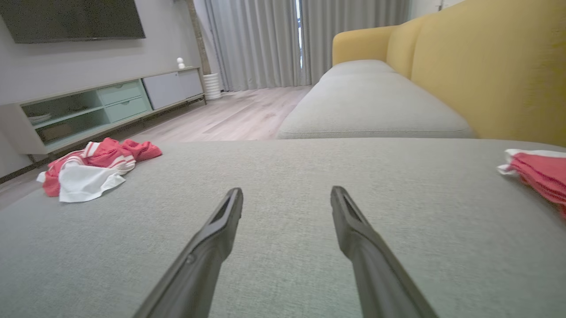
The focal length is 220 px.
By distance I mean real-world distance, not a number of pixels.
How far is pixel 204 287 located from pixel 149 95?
264.5 centimetres

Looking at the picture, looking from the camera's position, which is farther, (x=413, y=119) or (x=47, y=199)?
(x=413, y=119)

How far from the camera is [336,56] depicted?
8.371ft

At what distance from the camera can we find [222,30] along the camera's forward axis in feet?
11.618

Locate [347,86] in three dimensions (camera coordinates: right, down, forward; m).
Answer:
(0.298, -0.416, 1.006)

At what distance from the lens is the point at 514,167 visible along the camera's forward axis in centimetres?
25.3

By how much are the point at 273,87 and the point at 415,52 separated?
2784mm

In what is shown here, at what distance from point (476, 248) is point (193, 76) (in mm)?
3209

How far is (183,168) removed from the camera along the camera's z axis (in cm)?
39.1

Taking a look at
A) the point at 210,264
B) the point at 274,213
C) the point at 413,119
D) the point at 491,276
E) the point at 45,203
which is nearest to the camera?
the point at 210,264

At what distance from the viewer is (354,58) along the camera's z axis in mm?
2480

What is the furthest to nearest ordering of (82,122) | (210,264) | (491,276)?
(82,122) → (491,276) → (210,264)

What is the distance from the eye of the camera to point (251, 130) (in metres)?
1.817

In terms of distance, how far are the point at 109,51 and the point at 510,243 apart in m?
3.044

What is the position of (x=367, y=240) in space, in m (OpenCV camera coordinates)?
(0.029, 0.022, 0.075)

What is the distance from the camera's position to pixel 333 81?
47.17 inches

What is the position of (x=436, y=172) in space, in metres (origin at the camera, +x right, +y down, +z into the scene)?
(0.209, -0.006, 0.293)

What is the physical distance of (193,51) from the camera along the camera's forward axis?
3.235 metres

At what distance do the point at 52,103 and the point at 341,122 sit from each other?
2295 mm

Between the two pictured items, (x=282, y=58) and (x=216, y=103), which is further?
(x=282, y=58)

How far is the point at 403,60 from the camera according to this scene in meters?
1.499

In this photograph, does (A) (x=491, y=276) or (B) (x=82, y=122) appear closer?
(A) (x=491, y=276)

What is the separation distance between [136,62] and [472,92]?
119.32 inches
